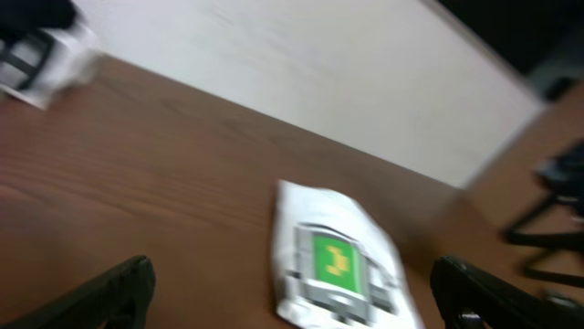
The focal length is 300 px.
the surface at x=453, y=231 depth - 70.9 centimeters
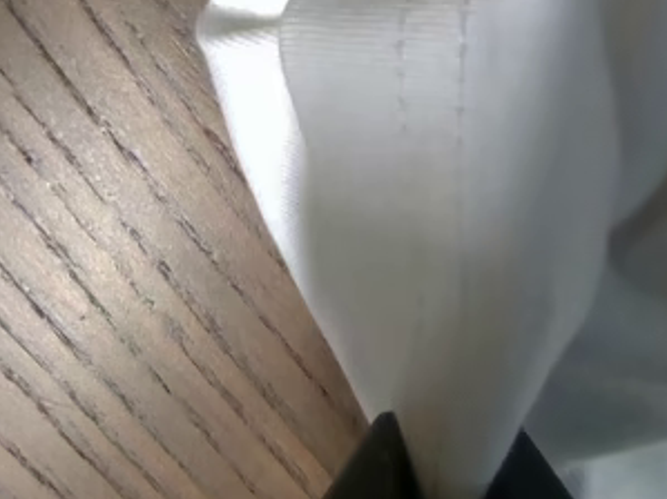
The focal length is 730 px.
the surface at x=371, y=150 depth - 9.2 centimeters
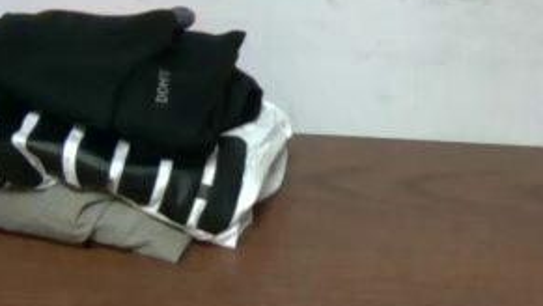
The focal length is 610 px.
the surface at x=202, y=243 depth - 44.7 centimeters
